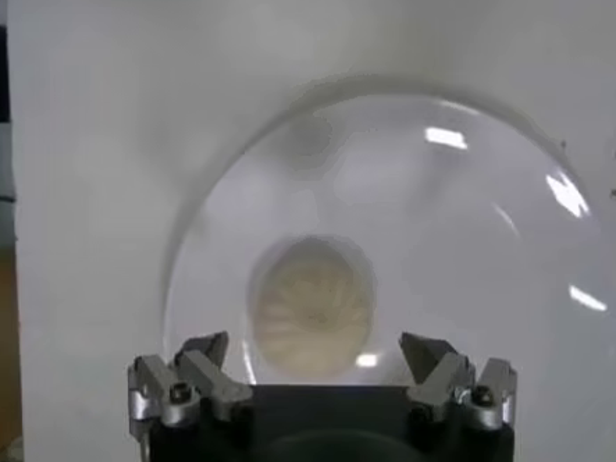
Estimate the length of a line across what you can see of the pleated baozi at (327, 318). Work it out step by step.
True size ≈ 8.4 cm
Endpoints: (252, 318), (370, 318)
Size in the image = 370 − 252 = 118 px
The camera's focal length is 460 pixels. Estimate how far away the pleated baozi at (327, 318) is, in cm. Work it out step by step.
Depth = focal length × true size / size in the image = 460 × 8.4 / 118 = 32.7 cm
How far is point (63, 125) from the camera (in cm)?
31.8
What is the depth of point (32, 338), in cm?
31.3
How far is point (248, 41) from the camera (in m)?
0.325
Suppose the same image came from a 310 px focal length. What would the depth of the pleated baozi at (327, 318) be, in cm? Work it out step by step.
Depth = focal length × true size / size in the image = 310 × 8.4 / 118 = 22.1 cm
